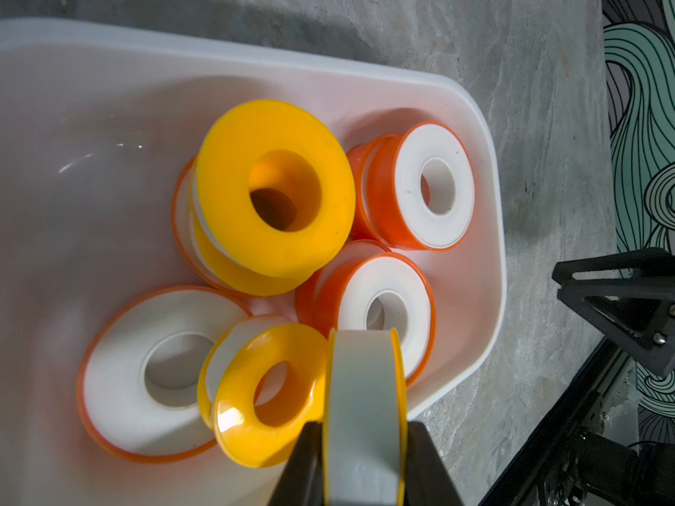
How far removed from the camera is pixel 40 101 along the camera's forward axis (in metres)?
0.103

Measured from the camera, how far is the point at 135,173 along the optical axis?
0.150m

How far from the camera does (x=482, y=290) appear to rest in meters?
0.212

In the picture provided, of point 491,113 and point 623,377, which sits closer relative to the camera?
point 491,113

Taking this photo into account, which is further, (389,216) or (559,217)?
(559,217)

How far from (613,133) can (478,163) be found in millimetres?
504

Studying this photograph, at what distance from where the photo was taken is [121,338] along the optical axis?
130 mm

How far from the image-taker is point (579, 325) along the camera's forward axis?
400 millimetres

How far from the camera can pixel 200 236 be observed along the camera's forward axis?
12.0cm

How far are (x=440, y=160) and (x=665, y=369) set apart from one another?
202mm

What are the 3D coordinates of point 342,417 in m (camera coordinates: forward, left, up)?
(0.073, -0.001, -0.038)

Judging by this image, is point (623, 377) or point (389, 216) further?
point (623, 377)

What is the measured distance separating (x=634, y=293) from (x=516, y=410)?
0.191m

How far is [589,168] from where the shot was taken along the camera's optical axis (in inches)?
16.17

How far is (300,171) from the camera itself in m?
0.124

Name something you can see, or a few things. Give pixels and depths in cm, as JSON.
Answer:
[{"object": "sealing tape", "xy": [273, 252], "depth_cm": 11.2}, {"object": "storage box", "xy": [217, 62], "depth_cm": 11.4}]

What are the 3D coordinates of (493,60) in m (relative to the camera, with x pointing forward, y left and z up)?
(0.292, -0.156, 0.179)

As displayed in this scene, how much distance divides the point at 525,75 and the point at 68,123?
390 millimetres
